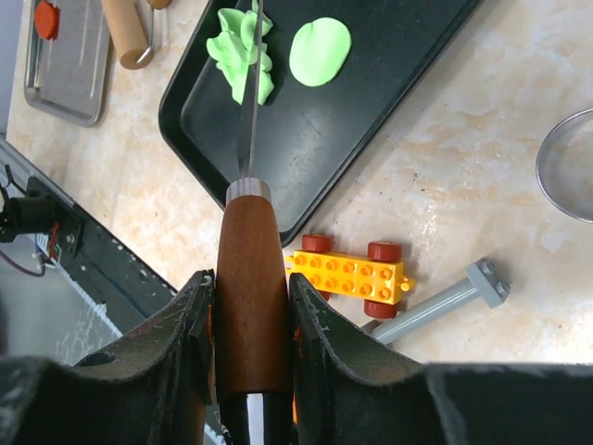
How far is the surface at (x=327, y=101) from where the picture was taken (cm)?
37.5 cm
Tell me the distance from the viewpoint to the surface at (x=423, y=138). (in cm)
33.2 cm
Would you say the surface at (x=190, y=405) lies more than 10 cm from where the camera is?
no
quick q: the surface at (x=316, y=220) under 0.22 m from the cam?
no
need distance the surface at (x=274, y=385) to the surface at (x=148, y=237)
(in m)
0.464 m
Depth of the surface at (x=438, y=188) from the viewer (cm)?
32.8 cm
